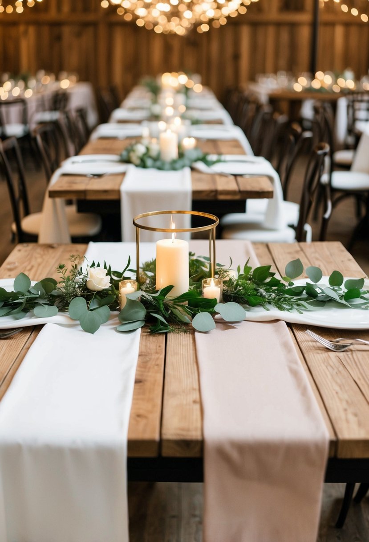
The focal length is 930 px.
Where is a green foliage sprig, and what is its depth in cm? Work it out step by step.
Position in the image: (155, 160)
Edge pixels: (121, 154), (218, 160)
Span in pixels = sqrt((218 - 121)^2 + (160 - 154)^2) = 97 px
Real span: about 42.2 cm
Distance = focal length * real span / span in pixels = 930 * 42.2 / 97 = 404.6 cm
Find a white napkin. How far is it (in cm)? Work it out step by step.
Position in the image: (256, 170)
Edge pixels: (223, 155), (286, 223)
Span in pixels = sqrt((286 - 223)^2 + (223 - 155)^2) = 93 px
Real span: about 39.5 cm
Distance = focal length * real span / span in pixels = 930 * 39.5 / 93 = 395.0 cm
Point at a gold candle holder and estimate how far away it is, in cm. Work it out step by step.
Position in the image: (178, 230)
Edge pixels: (136, 229), (214, 236)
Span in pixels = sqrt((214 - 136)^2 + (236 - 229)^2) = 78 px
Real span: about 21.2 cm
Distance = focal length * real span / span in pixels = 930 * 21.2 / 78 = 252.8 cm
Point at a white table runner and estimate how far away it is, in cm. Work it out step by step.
Position in the image: (155, 199)
Edge pixels: (120, 217), (190, 180)
Span in pixels = sqrt((190 - 120)^2 + (217 - 180)^2) = 79 px
Real span: about 30.9 cm
Distance = focal length * real span / span in pixels = 930 * 30.9 / 79 = 363.8 cm
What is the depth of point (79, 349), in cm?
239.8
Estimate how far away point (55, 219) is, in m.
3.799
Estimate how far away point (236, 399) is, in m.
2.242
